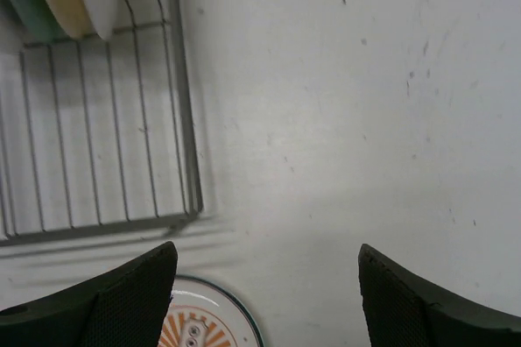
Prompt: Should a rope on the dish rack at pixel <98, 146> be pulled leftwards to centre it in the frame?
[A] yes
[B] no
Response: [B] no

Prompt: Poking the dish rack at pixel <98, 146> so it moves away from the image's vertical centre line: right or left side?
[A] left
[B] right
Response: [B] right

